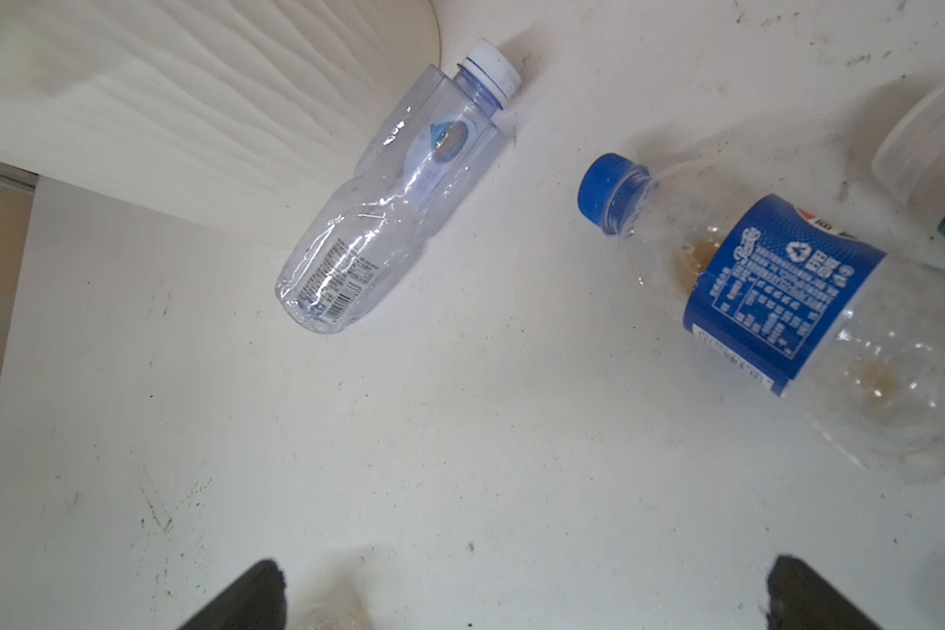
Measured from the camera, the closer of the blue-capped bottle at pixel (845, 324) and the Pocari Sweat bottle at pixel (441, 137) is the blue-capped bottle.
